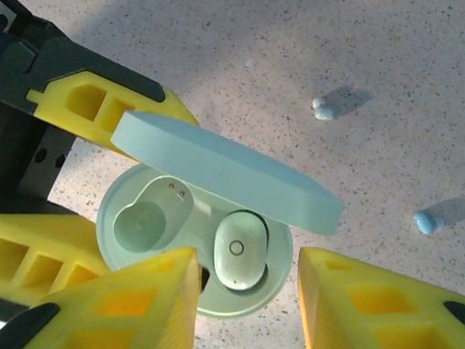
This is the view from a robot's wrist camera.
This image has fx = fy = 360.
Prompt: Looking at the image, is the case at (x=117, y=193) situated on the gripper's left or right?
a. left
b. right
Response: a

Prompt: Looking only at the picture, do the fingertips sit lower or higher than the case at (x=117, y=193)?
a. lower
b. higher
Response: a

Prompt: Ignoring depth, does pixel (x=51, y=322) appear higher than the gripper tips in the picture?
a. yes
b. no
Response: b

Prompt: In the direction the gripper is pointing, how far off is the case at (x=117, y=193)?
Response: 0.7 in

